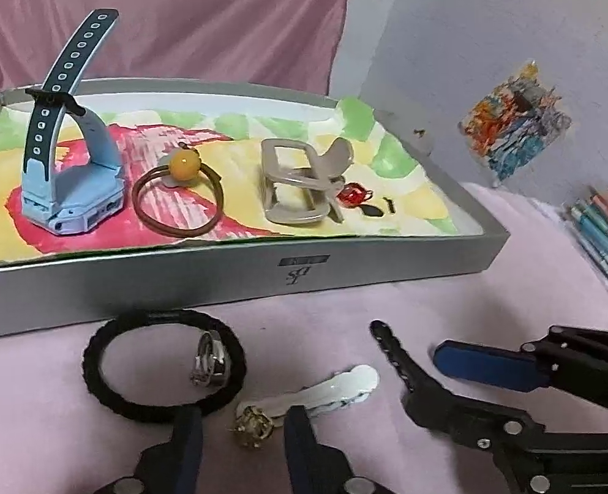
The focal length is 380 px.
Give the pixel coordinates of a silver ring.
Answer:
(209,367)

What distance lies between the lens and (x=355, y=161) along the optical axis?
0.337 m

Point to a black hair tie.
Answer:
[102, 379]

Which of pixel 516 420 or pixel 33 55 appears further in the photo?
pixel 33 55

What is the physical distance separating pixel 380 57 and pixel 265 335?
5.024 feet

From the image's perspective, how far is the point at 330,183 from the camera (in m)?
0.207

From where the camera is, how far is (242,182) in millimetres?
238

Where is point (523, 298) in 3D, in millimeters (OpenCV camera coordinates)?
(182, 32, 271)

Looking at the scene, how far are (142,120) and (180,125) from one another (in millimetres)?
33

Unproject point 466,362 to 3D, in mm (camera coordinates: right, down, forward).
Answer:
(80, 51, 163)

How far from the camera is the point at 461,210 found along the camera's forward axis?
0.942 feet

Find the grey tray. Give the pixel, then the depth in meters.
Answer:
(188, 291), 0.138 meters

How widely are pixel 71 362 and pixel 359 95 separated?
160.3cm

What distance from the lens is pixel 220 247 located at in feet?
0.421

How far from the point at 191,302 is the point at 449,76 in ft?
4.273

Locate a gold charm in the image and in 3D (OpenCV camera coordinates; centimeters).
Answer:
(252, 428), at (-1.6, 6.0, 11.4)

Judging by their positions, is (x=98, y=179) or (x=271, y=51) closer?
(x=98, y=179)

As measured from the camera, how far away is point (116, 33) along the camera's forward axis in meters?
0.935

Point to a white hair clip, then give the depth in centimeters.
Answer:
(332, 390), 13.7 centimeters

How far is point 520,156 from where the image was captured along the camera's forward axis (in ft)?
3.143

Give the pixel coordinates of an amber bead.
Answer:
[182,165]

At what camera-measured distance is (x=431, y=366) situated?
0.570 ft

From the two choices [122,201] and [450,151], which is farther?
[450,151]
